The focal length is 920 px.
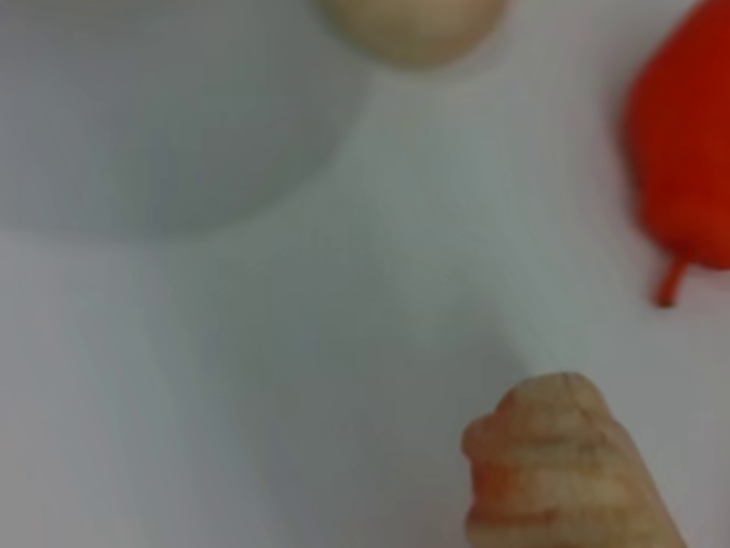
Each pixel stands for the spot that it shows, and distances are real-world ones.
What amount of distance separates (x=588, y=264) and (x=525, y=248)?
0.80 inches

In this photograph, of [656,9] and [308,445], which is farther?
[656,9]

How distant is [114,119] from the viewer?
9.93 inches

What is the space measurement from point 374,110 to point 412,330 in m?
0.071

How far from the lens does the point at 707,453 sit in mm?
259

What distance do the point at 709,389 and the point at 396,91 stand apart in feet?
0.424

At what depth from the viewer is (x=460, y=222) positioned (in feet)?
0.883

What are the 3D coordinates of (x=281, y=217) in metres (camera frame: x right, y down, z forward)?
(-0.023, -0.015, 0.254)

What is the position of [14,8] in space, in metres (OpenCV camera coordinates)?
(-0.094, -0.072, 0.258)

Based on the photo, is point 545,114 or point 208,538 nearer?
point 208,538

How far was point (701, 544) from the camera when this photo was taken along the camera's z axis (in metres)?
0.246

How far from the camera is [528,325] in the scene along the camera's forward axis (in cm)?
26.1

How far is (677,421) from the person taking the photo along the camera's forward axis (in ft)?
0.855

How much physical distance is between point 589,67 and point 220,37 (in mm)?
122

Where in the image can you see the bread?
(586, 541)

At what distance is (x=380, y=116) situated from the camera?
277 mm

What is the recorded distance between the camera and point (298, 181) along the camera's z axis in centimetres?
26.0
